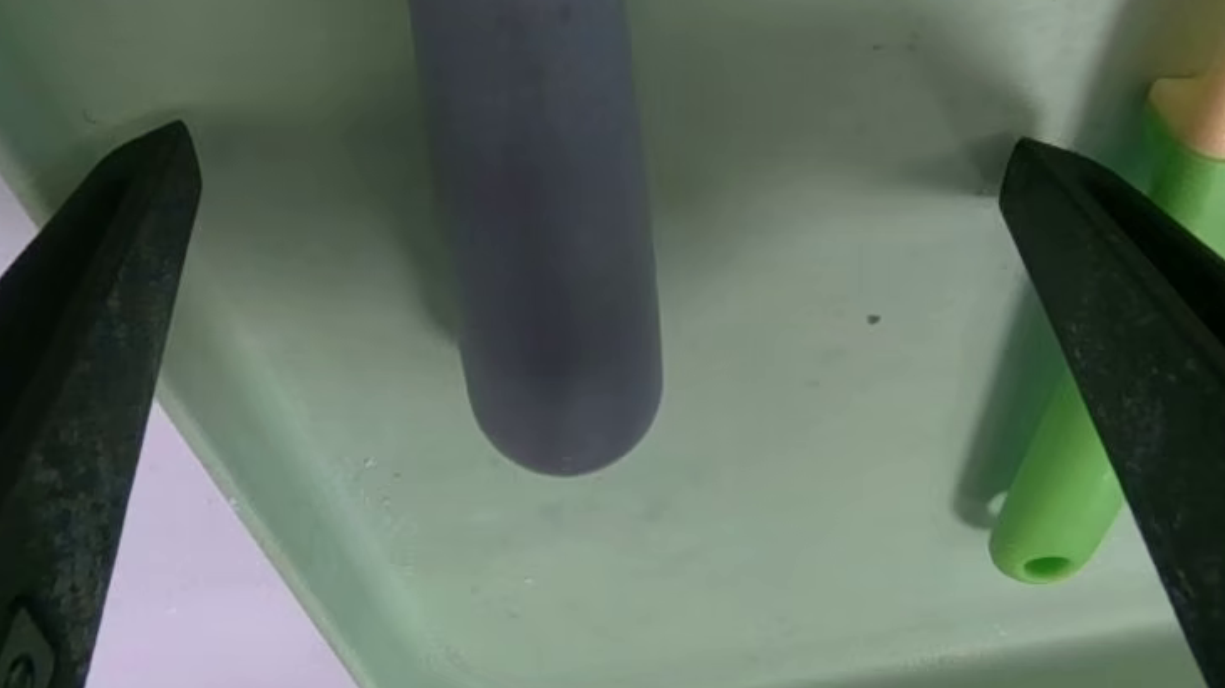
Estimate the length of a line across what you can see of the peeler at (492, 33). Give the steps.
True size ≈ 2.1 cm
Endpoints: (414, 42), (627, 19)
Size in the image = √((627 - 414)² + (42 - 19)²) = 214 px
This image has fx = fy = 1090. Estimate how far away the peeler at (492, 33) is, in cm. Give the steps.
Depth = focal length · true size / size in the image = 1090 · 2.1 / 214 = 10.7 cm
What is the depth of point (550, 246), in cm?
11.5
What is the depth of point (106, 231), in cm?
10.2
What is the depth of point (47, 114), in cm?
12.5
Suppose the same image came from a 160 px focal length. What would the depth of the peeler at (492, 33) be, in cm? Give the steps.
Depth = focal length · true size / size in the image = 160 · 2.1 / 214 = 1.6 cm
